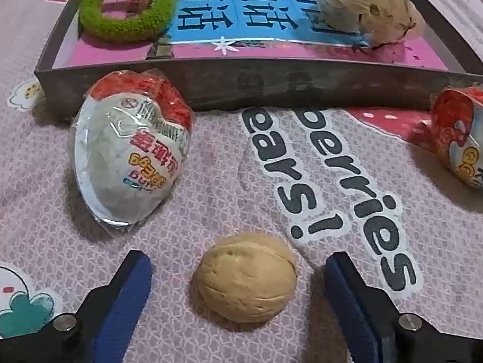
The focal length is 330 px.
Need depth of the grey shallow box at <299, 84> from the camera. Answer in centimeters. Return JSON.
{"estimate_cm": 17.3}

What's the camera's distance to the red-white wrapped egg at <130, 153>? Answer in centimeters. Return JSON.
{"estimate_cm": 11.1}

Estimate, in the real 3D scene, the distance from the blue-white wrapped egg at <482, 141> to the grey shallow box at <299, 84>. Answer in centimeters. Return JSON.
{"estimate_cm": 10.3}

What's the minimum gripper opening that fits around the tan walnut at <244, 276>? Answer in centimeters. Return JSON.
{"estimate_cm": 3.6}

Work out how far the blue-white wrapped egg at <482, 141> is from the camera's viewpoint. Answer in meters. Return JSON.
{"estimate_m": 0.129}

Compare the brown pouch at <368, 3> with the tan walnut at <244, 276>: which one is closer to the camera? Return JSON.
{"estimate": "tan walnut"}

